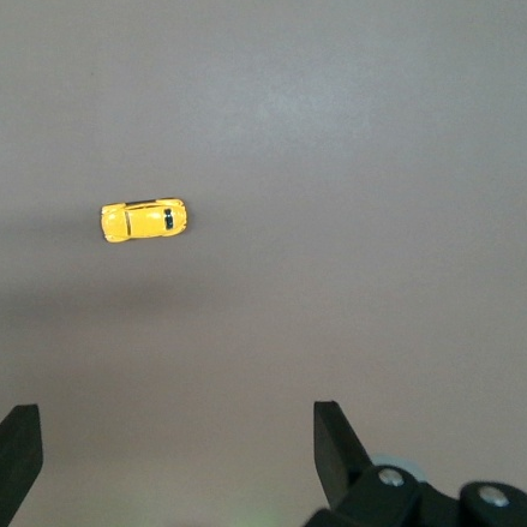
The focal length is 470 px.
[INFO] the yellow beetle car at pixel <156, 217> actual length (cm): 10.5
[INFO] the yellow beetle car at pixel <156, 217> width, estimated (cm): 4.2
